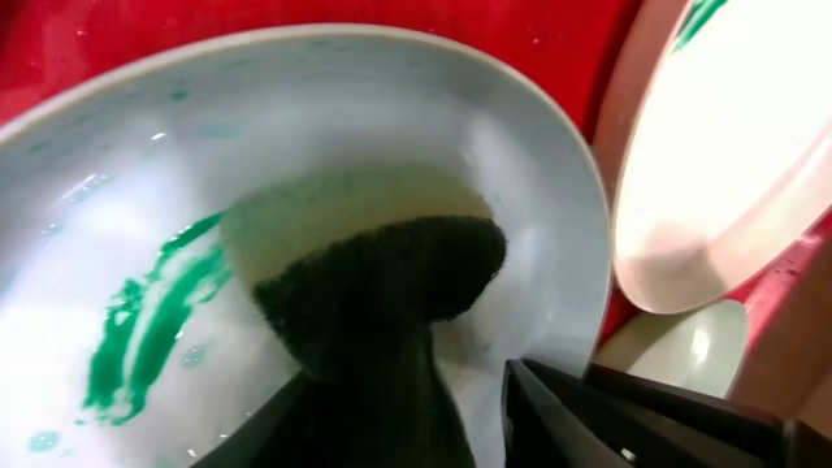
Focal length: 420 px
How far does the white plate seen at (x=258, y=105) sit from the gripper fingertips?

About 2.7 inches.

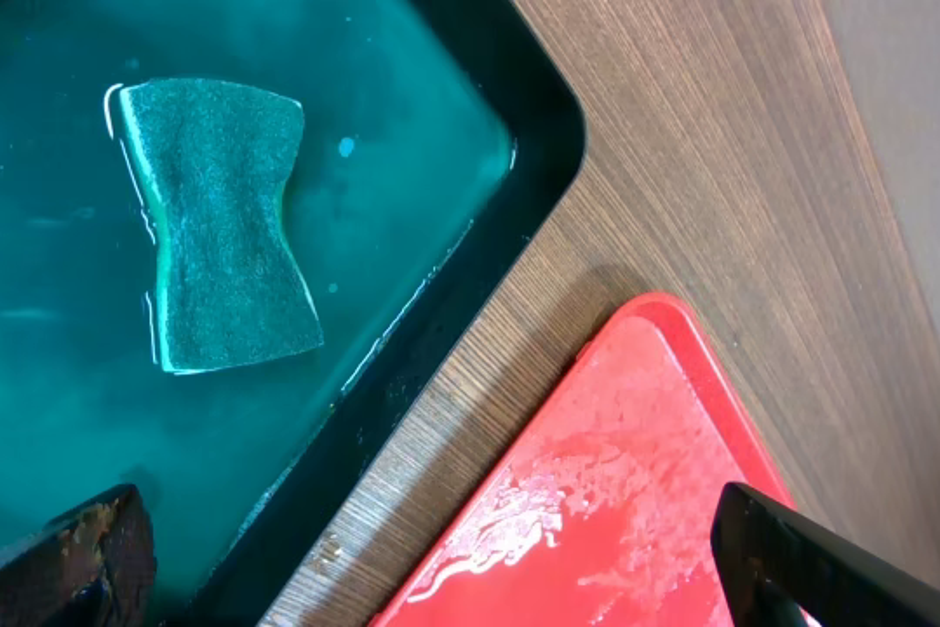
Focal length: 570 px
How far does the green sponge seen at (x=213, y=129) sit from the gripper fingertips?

About 5.3 inches.

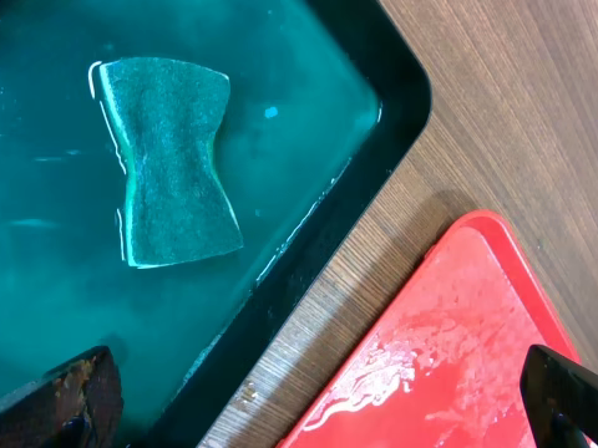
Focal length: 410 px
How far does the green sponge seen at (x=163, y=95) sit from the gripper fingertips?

About 5.3 inches.

